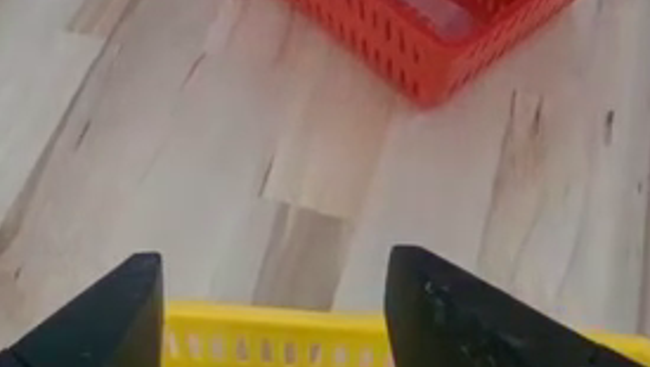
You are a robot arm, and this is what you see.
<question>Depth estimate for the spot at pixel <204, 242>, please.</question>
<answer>0.286 metres</answer>
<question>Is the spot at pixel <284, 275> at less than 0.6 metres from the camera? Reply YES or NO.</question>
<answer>YES</answer>
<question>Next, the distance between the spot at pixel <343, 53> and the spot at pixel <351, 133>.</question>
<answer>0.042 metres</answer>
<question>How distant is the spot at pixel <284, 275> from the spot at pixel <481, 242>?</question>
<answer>0.072 metres</answer>
